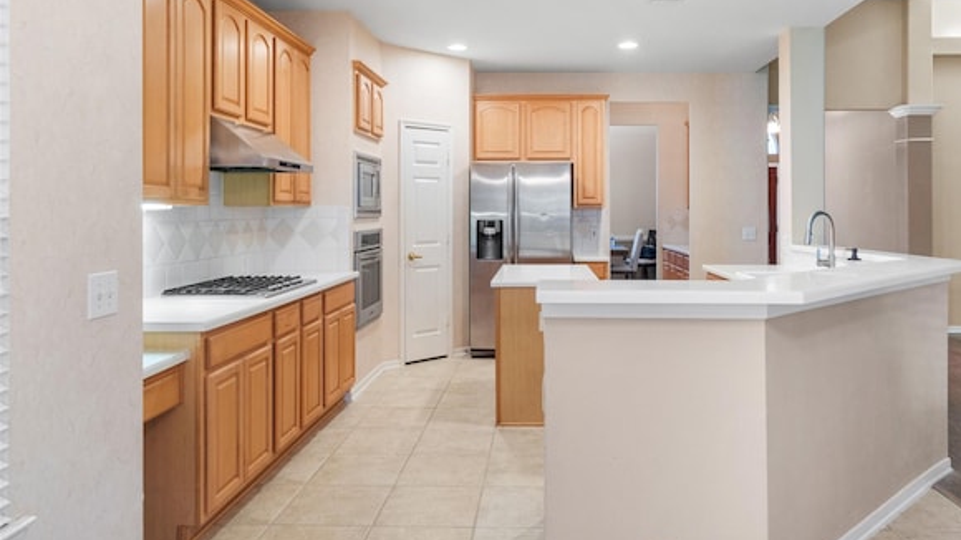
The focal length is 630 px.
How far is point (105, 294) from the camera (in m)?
1.657
